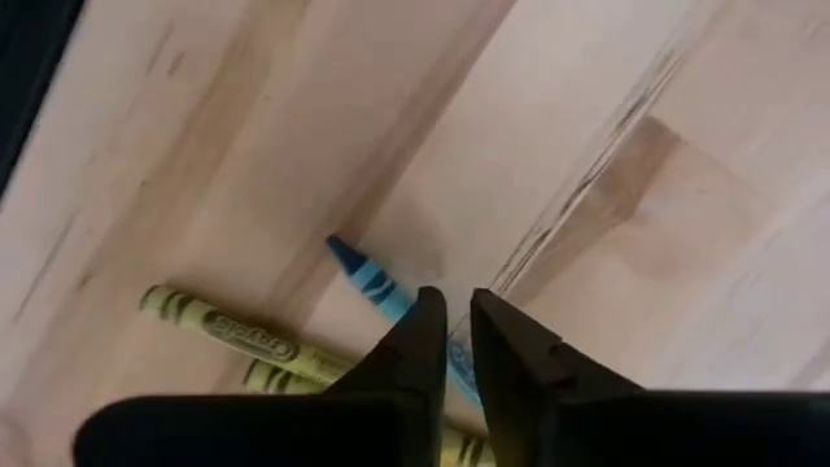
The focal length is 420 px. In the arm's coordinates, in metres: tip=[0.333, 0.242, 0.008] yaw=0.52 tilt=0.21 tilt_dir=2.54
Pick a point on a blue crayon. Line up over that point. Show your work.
Blue crayon: at (370, 275)
Where the gripper would land: (463, 289)
Gap right in the image ≈ -0.026 m
Gap up in the image ≈ 0.005 m
Image right, in the arm's axes = (cos(yaw), sin(yaw)) = (cos(0.52), sin(0.52)) = (0.868, 0.497)
Image up, in the arm's axes = (-sin(yaw), cos(yaw)) = (-0.497, 0.868)
Move = gap right × image right + gap up × image up = -0.026 × (0.868, 0.497) + 0.005 × (-0.497, 0.868) = (-0.025, -0.009) m
Goal = tip + move = (0.333, 0.242) + (-0.025, -0.009) = (0.308, 0.233) m
Length of the move = √((-0.025)² + (-0.009)²) = 0.027 m
Already lined up (within 0.02 m)? 0.027 ≥ 0.02, so no
